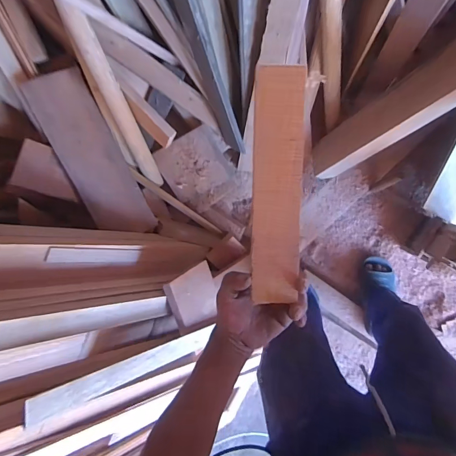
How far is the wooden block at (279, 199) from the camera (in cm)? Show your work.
Endpoints: (280, 66), (275, 303)
Actual span ≈ 28.9 cm
Apparent span = sqrt((280 - 275)^2 + (303 - 66)^2) = 237 px
Focal length ≈ 350 px
Distance from the camera = focal length * actual span / apparent span = 350 * 28.9 / 237 = 42.7 cm
